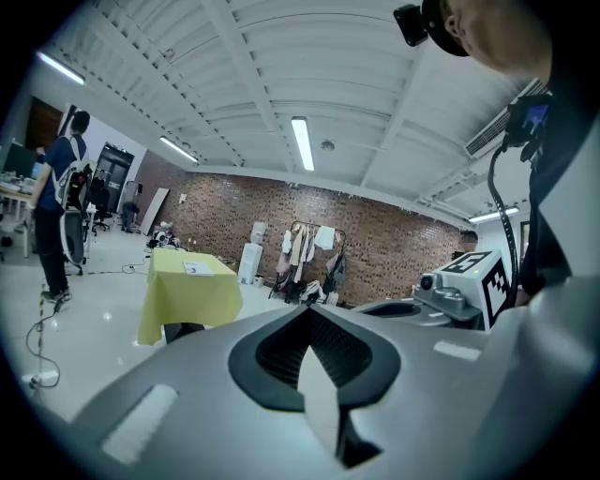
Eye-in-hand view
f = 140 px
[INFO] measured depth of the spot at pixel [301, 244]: 239.5 cm
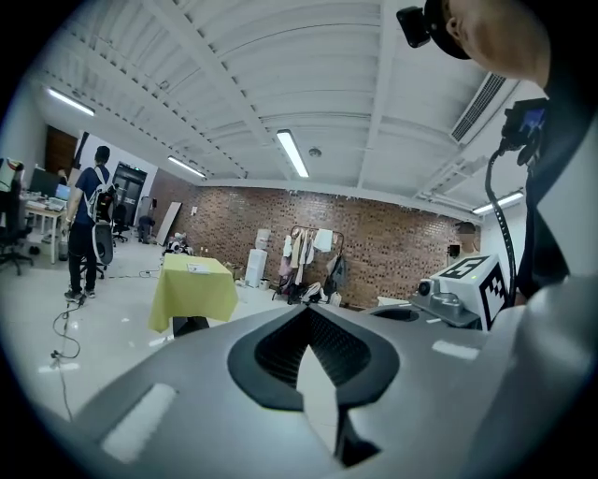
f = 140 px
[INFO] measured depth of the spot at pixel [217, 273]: 114.4 cm
